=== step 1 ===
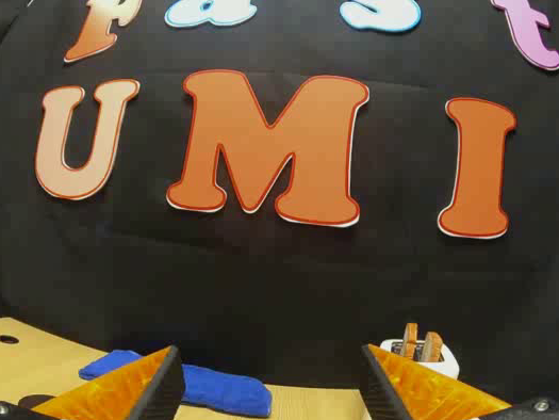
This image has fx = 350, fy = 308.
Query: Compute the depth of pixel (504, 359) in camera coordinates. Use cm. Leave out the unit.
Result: 54.5
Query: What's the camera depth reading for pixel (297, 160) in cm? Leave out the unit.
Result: 62.8
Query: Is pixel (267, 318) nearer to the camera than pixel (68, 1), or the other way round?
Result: pixel (267, 318)
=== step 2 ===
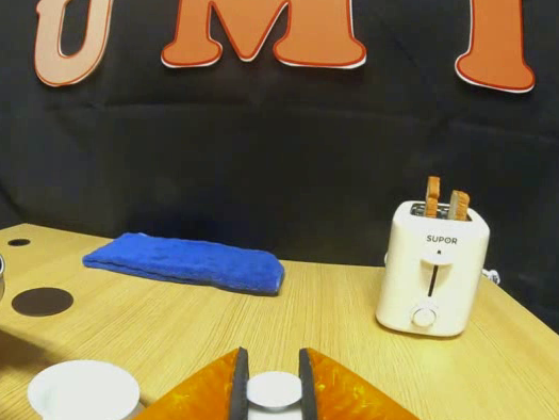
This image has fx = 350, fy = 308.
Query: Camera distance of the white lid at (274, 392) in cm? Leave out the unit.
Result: 11.8
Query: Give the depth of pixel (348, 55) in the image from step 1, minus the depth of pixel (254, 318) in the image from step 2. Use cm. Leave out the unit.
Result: 17.1
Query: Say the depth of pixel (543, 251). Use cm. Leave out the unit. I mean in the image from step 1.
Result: 53.3
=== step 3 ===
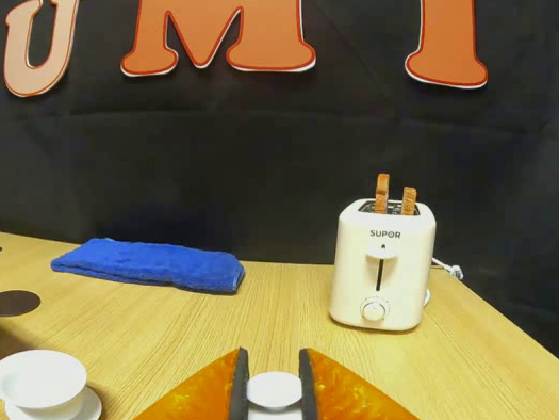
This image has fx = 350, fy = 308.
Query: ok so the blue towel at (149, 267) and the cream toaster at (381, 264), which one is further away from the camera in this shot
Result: blue towel
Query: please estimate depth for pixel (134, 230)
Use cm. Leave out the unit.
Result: 70.3
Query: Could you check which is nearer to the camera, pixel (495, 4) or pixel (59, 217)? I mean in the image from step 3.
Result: pixel (495, 4)
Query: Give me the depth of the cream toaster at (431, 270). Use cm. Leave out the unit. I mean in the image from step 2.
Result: 36.6
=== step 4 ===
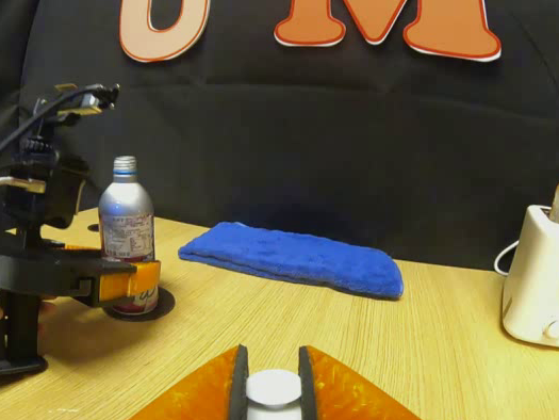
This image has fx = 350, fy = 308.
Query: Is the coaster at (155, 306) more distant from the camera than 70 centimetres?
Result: No.
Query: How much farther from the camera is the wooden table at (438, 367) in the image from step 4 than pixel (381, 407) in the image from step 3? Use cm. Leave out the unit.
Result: 21.1
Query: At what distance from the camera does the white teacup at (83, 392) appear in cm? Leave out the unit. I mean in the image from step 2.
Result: 18.1
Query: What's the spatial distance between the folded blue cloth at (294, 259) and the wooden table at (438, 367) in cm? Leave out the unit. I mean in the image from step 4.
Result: 30.6
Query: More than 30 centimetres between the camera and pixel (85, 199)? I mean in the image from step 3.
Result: Yes.
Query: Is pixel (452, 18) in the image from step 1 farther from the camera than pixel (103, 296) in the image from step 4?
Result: Yes.
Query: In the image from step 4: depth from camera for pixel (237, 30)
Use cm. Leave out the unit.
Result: 56.6
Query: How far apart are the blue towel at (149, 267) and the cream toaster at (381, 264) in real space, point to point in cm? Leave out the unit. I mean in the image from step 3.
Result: 41.3
